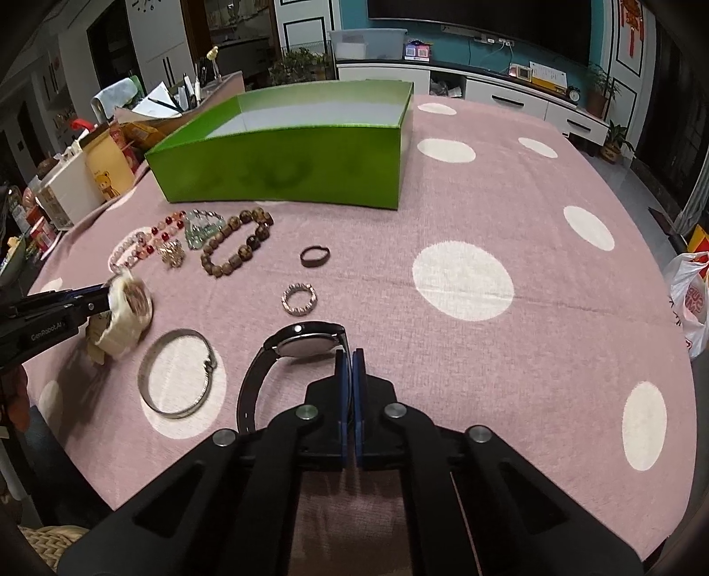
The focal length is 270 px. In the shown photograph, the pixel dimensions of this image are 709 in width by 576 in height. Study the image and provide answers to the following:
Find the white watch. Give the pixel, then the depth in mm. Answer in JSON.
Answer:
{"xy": [128, 310], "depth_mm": 142}

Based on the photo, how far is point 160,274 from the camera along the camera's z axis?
19.9 centimetres

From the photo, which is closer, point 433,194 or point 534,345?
point 534,345

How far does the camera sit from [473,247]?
0.190 m

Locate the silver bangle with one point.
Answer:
(177, 375)

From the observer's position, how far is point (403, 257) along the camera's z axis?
188 mm

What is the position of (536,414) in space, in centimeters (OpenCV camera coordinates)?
(10.3, 7.0, 11.3)

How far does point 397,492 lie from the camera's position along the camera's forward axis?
0.331 feet

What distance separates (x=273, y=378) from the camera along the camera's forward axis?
14.1cm

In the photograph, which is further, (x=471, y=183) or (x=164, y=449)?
(x=471, y=183)

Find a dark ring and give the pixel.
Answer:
[314,256]

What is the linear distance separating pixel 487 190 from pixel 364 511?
277 mm

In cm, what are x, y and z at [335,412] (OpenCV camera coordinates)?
(-0.5, 4.0, 8.2)

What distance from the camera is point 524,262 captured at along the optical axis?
0.178 meters

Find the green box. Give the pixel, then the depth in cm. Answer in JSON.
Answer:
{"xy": [283, 164], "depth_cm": 20.4}

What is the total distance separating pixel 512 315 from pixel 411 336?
0.069 metres

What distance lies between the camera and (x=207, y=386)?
137 millimetres

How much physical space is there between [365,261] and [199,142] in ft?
0.610

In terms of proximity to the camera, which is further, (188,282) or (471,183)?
(471,183)

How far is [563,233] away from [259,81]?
4029 mm

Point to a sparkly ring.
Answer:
(300, 299)

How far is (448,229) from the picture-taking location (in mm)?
203
